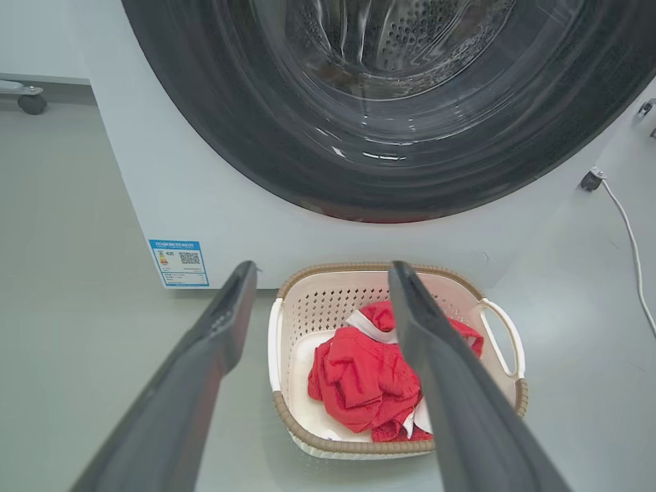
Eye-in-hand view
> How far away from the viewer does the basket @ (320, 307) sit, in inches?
19.6in
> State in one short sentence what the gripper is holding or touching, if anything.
The gripper isn't holding anything.
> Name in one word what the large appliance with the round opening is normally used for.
Washing
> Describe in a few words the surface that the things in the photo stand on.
A smooth, pale grey-green floor.
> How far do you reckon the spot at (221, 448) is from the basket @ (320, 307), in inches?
9.1in
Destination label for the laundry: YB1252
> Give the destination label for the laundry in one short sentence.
The destination label for the laundry is YB1252.
